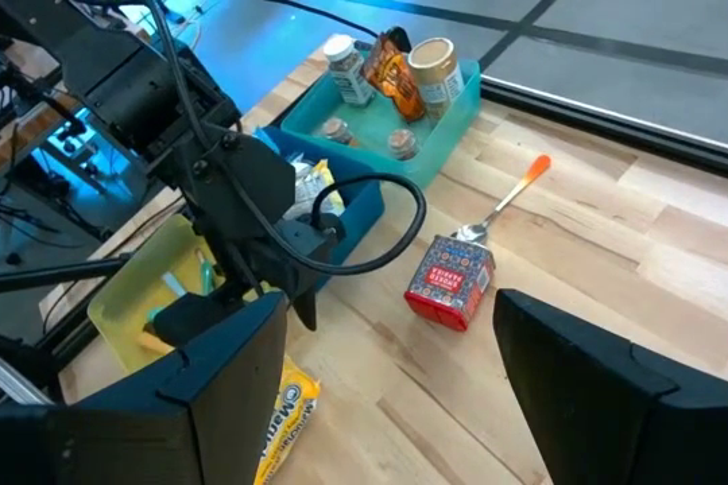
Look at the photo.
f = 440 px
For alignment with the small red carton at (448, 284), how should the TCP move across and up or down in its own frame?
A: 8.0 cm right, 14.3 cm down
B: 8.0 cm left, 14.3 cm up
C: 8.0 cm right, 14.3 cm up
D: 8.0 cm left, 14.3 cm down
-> A
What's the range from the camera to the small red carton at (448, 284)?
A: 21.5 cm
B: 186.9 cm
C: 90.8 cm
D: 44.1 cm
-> D
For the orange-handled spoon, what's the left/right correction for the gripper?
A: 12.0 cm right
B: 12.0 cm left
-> A
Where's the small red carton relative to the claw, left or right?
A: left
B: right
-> B
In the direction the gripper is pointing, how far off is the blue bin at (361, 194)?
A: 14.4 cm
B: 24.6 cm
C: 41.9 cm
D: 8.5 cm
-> C
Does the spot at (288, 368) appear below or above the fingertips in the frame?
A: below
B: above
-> A
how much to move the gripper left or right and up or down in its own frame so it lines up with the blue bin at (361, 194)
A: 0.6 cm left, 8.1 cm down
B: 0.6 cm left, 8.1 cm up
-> A
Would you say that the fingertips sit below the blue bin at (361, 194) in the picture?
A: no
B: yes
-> B
